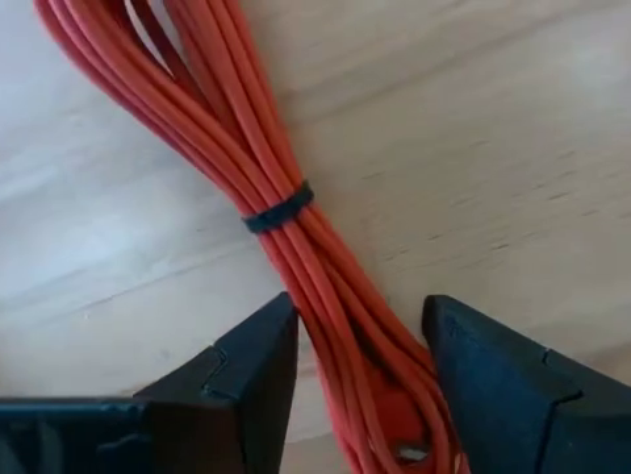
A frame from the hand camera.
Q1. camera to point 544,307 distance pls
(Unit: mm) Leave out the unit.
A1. 97

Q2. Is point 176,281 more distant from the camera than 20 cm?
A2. no

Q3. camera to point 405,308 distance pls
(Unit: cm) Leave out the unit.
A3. 10.1

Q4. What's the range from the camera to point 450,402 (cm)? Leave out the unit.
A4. 8.7

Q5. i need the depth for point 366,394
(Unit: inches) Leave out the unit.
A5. 4.0

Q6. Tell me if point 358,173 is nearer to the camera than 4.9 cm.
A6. no

